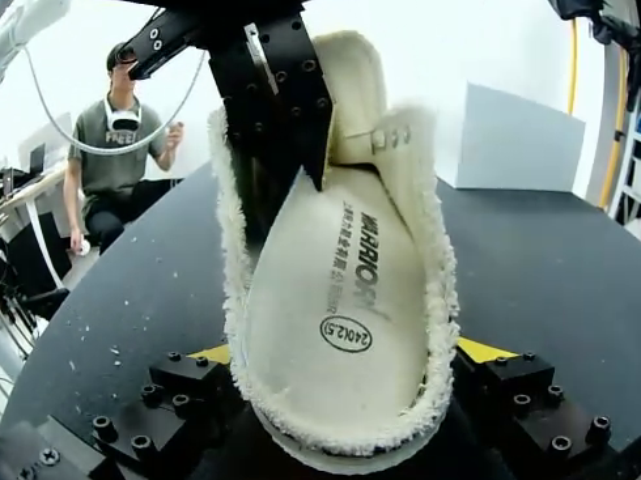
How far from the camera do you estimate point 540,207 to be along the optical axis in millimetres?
277

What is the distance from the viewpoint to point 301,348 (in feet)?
0.258

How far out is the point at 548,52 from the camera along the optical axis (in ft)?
3.107

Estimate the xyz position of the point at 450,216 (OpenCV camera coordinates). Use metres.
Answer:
(0.129, -0.024, 0.254)

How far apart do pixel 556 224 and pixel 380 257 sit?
285 millimetres

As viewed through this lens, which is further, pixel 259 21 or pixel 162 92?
pixel 162 92

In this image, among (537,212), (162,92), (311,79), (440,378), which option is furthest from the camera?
(162,92)

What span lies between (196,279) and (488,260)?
0.710 feet

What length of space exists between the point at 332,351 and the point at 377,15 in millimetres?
1518

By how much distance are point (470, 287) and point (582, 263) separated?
14.3 cm

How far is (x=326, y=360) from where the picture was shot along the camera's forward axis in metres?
0.077

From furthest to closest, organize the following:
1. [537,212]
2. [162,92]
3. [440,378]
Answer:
[162,92], [537,212], [440,378]

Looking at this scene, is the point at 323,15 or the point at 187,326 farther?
the point at 323,15

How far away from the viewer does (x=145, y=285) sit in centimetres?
17.2

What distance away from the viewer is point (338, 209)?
0.117m

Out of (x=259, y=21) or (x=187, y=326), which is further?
(x=187, y=326)

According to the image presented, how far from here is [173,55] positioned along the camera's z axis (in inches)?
3.77

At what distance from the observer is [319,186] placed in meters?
0.120

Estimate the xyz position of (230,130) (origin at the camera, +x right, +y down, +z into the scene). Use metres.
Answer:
(-0.040, -0.048, 0.110)

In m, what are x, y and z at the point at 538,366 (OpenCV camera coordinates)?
(0.064, 0.039, 0.057)

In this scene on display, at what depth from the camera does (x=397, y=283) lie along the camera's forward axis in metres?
0.099

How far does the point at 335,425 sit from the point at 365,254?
0.063 m

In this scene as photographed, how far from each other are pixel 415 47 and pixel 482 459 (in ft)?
5.072
